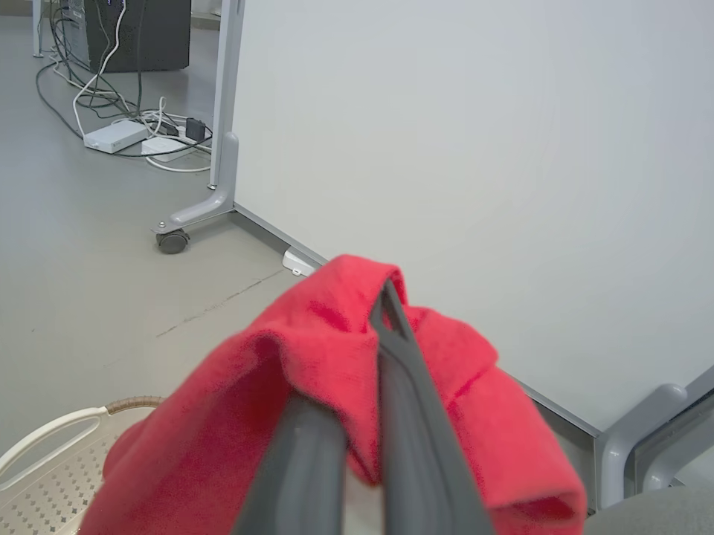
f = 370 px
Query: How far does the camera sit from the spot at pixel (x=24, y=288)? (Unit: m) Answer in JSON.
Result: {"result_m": 0.648}
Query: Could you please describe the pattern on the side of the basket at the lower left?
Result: It has a pattern of many small holes.
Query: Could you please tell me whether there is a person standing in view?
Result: No, there is no person standing in view.
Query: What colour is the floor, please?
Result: Grey
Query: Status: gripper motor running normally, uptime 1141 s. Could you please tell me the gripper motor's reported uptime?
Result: The reported uptime is 1141 s.
